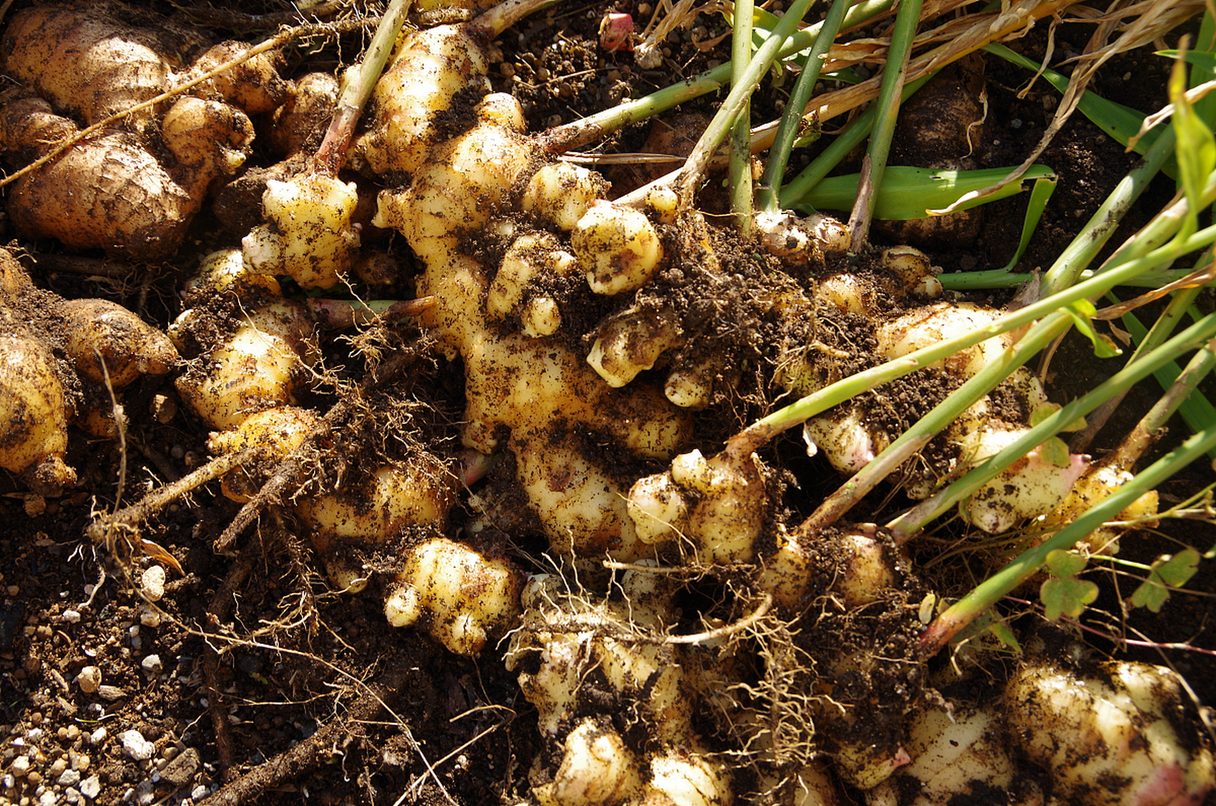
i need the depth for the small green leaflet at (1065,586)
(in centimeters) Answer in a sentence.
The camera sees the small green leaflet at (1065,586) at a depth of 23 cm.
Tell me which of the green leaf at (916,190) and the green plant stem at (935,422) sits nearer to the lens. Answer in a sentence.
Between the green leaf at (916,190) and the green plant stem at (935,422), the one more in the foreground is the green plant stem.
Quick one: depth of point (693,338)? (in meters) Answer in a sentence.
The camera is separated from point (693,338) by 0.26 m.
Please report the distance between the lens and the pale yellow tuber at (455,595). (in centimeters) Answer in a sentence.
From the viewpoint of this photo, the pale yellow tuber at (455,595) is 27 cm away.
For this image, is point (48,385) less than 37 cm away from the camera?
yes
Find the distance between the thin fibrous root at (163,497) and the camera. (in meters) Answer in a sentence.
The estimated depth of the thin fibrous root at (163,497) from the camera is 0.26 m.
